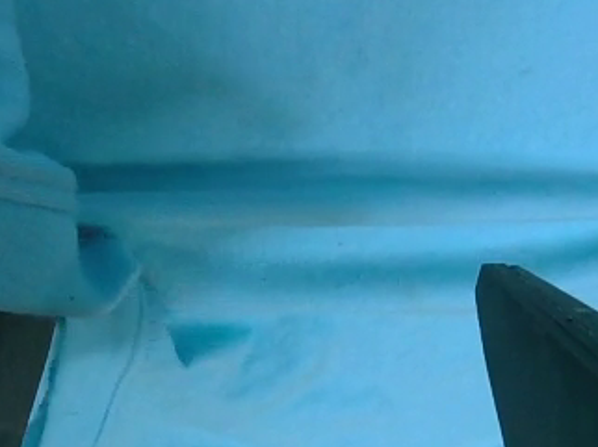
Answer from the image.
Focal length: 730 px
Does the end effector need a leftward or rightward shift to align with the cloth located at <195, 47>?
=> left
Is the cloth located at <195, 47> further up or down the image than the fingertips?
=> up
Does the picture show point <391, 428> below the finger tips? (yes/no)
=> yes
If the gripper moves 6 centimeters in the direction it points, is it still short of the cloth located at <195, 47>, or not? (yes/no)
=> no
